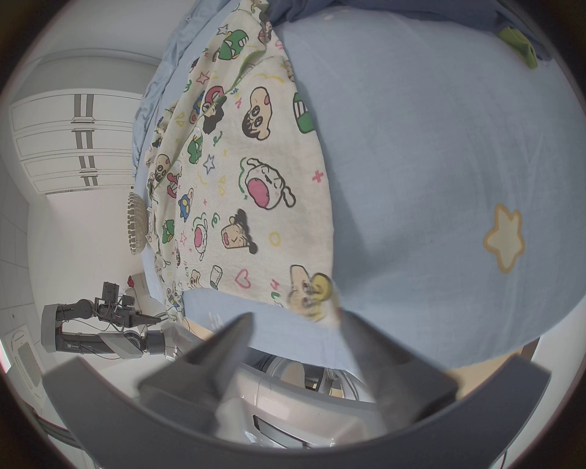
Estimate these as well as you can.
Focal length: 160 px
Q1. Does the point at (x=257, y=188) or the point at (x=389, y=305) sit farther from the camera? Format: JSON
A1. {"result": "point at (x=257, y=188)"}

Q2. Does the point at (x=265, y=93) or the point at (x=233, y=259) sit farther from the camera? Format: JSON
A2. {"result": "point at (x=233, y=259)"}

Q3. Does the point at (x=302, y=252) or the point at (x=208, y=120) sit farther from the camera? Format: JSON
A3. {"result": "point at (x=208, y=120)"}

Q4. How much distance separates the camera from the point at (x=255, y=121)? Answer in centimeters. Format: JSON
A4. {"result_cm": 12.8}

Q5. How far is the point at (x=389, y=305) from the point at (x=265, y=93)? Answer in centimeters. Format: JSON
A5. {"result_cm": 20.0}

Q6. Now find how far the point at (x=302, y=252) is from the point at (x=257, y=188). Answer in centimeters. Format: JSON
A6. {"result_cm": 6.8}

